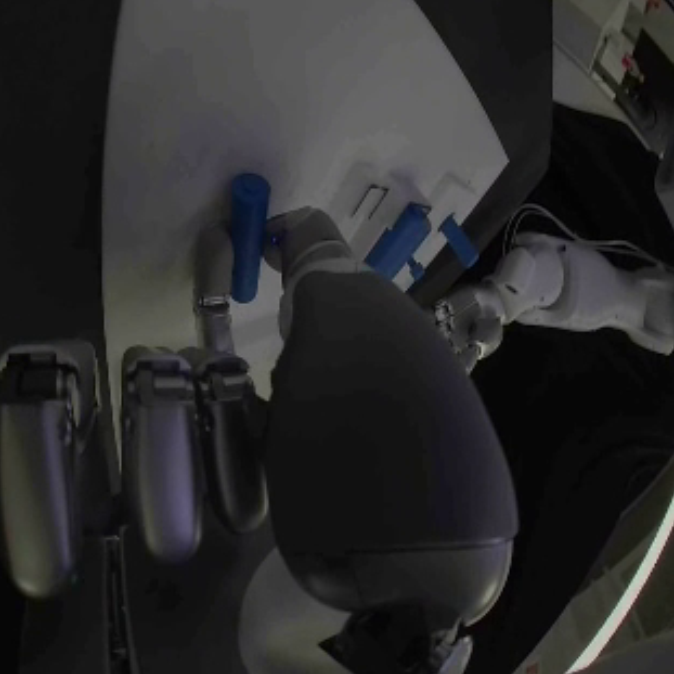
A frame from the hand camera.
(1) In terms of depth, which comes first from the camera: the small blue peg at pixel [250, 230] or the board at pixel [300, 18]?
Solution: The board is nearer the lens.
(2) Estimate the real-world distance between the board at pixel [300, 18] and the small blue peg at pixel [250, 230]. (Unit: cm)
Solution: Approximately 6.6 centimetres.
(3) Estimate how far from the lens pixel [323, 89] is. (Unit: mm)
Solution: Close to 93 millimetres.
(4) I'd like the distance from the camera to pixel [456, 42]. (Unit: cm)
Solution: 11.4 centimetres or so.
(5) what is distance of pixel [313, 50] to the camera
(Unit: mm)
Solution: Looks like 78 millimetres.
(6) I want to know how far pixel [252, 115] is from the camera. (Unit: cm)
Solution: Its depth is about 8.3 centimetres.
